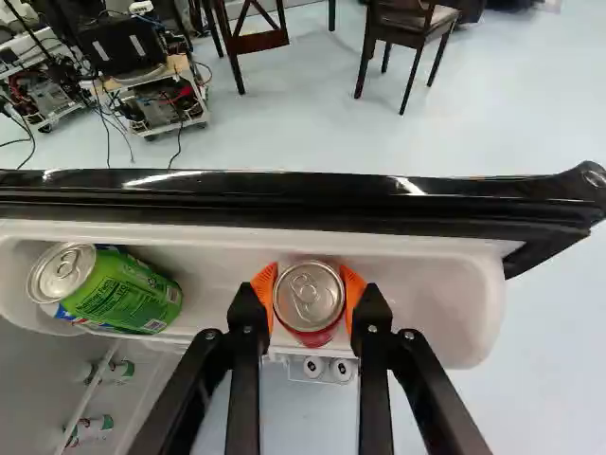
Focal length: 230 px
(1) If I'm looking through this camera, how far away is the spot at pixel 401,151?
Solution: 1.326 metres
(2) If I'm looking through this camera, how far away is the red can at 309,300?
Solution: 0.162 metres
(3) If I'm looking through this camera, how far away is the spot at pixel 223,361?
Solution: 0.115 metres
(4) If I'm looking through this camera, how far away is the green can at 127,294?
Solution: 0.191 metres
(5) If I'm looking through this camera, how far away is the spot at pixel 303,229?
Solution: 0.139 metres
